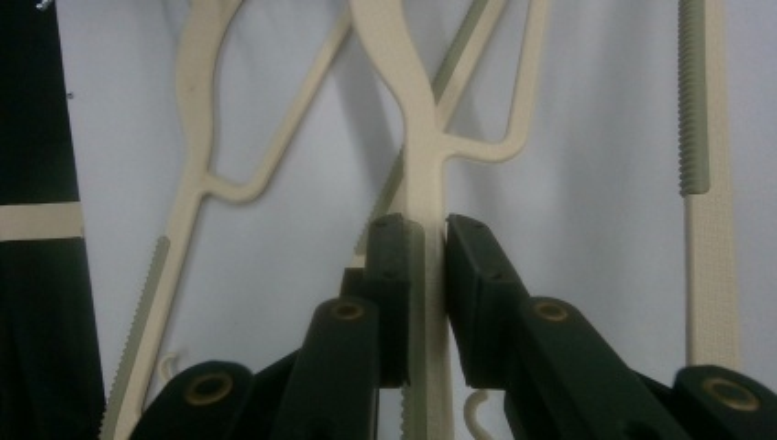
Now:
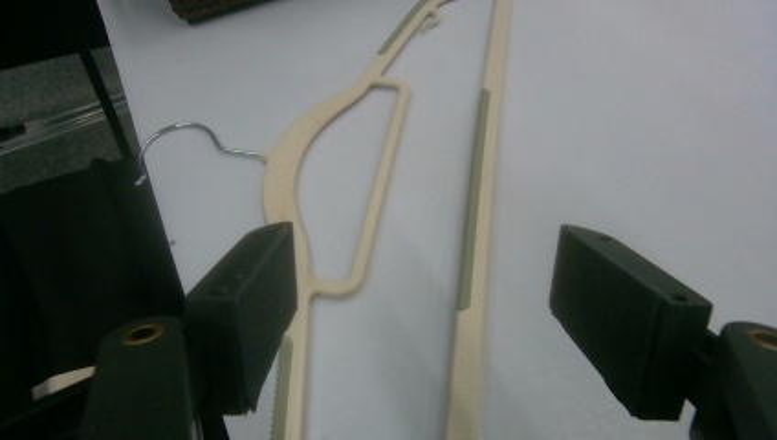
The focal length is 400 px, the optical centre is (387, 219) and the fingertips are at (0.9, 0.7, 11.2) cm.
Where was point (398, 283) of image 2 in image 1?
[304, 201]
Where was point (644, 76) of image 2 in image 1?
out of view
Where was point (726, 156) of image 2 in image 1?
out of view
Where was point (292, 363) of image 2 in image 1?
[165, 266]
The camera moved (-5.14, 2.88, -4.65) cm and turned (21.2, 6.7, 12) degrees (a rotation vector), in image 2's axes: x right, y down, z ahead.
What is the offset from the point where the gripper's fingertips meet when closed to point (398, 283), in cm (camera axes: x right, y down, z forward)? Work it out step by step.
Match in image 1: (304, 201)
Lens distortion: small
Corrected for the turn = (304, 201) rotated by (-21.2, -6.7, -12) degrees = (261, 380)
Shift in x = 261 − 398 = -137 px
Pixels from centre = 261 − 387 = -126 px
Depth = (focal length × move right − pixels from centre × move ahead) / shift = (400 × (-5.14) − (-126) × (-4.65)) / (-137) = (-2056 − 585.9) / (-137) = -2641.9 / (-137) = 19.3 cm
Right of the camera = (x − centre x) × depth / focal length = (398 − 387) × 19.3 / 400 = 0.5 cm
Down from the camera = (y − centre y) × depth / focal length = (283 − 219) × 19.3 / 400 = 3.1 cm
Offset = (right, down, depth) − fingertips = (0.5, 3.1, 19.3) − (0.9, 0.7, 11.2) = (-0.4, 2.4, 8.1) cm
Would closing now pinch that exact spot? no
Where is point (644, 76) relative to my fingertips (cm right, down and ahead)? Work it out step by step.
Match in image 1: out of view, so can't triangulate
Depth ≈ 26.8 cm
Right of the camera ≈ 17.4 cm
Down from the camera ≈ -9.7 cm
Offset = (right, down, depth) − fingertips = (17.4, -9.7, 26.8) − (0.9, 0.7, 11.2) = (16.5, -10.4, 15.6) cm
Would closing now pinch that exact spot? no
